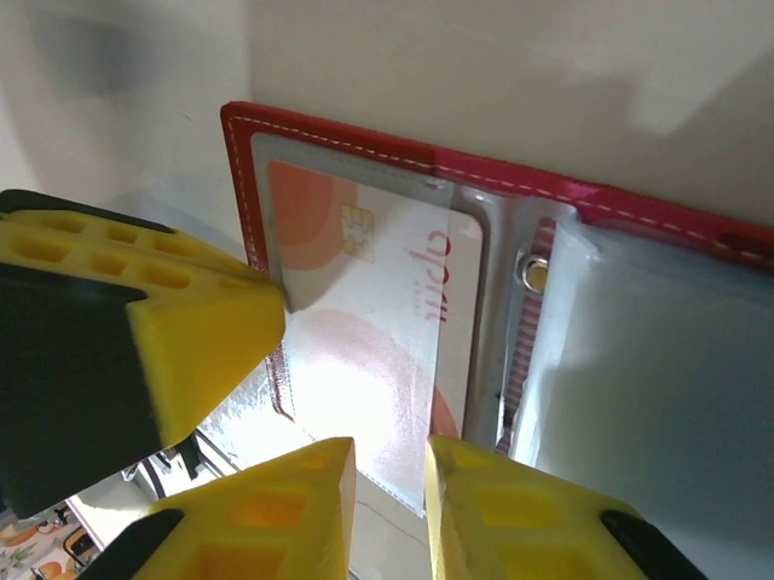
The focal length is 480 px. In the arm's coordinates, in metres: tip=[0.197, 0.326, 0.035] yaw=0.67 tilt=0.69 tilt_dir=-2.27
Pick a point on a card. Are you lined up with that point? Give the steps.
Card: pixel (374, 302)
Spot straight below the gripper: (436, 412)
Error right in the image: about -0.018 m
Error up in the image: about 0.022 m
Image right, in the arm's axes = (cos(yaw), sin(yaw)) = (cos(0.67), sin(0.67)) = (0.784, 0.621)
Image up, in the arm's axes = (-sin(yaw), cos(yaw)) = (-0.621, 0.784)
Move = error right * image right + error up * image up = -0.018 * (0.784, 0.621) + 0.022 * (-0.621, 0.784) = (-0.028, 0.006) m
Target = tip + move = (0.197, 0.326) + (-0.028, 0.006) = (0.169, 0.332) m
Length of the move = sqrt((-0.028)^2 + 0.006^2) = 0.029 m
Lined up (within 0.02 m)? 0.029 >= 0.02, so no
